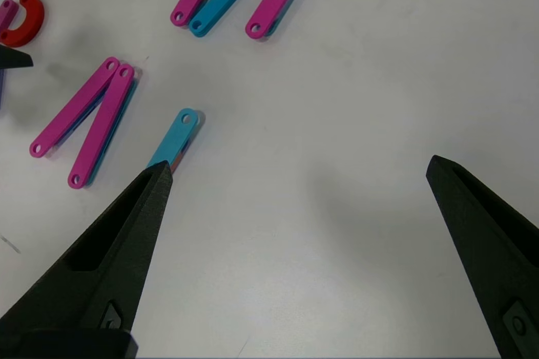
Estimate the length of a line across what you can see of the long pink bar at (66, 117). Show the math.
True size ≈ 12.8 cm
Endpoints: (33, 156), (118, 60)
Apparent size = √((118 − 33)² + (156 − 60)²) = 128 px
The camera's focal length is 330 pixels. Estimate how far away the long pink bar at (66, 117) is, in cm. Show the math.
Depth = focal length × true size ÷ apparent size = 330 × 12.8 ÷ 128 = 33.0 cm
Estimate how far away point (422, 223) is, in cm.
23.5
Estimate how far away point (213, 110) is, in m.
0.299
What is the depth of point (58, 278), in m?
0.076
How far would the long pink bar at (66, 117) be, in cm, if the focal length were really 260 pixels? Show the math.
Depth = focal length × true size ÷ apparent size = 260 × 12.8 ÷ 128 = 26.0 cm
